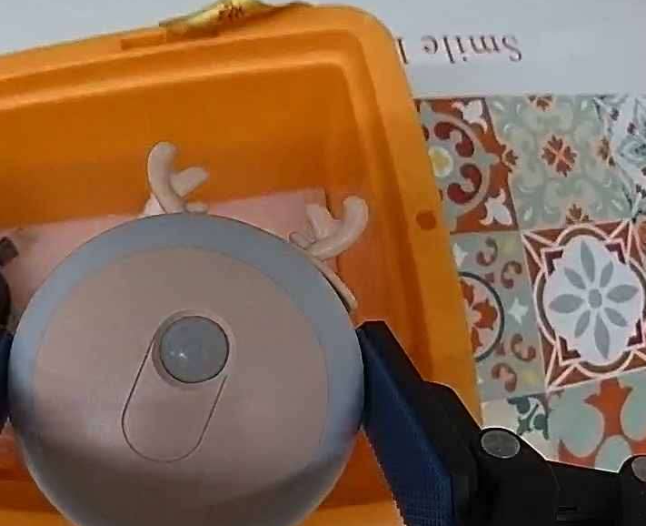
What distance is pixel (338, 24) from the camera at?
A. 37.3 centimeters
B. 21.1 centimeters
B.
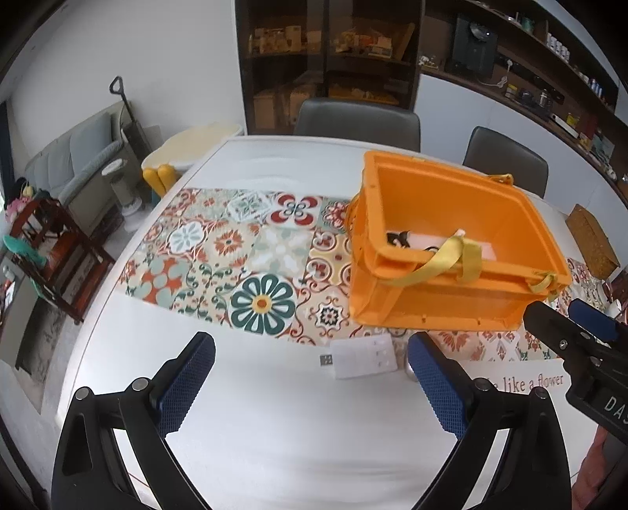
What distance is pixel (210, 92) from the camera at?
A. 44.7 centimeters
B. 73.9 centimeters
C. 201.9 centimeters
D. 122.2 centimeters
D.
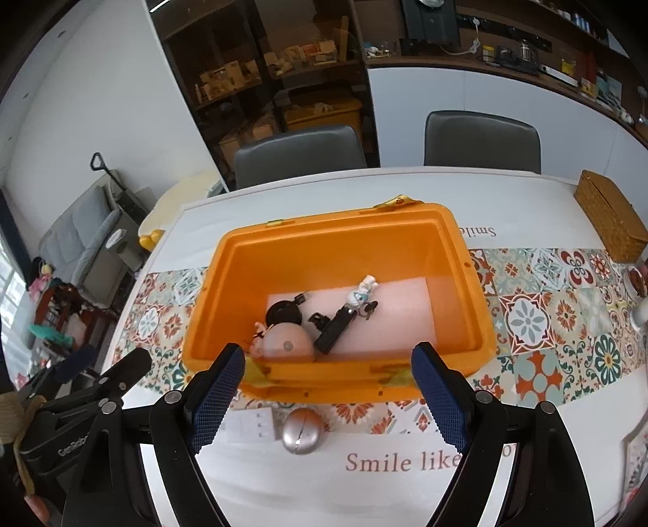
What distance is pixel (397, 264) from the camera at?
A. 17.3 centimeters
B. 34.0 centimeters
B.
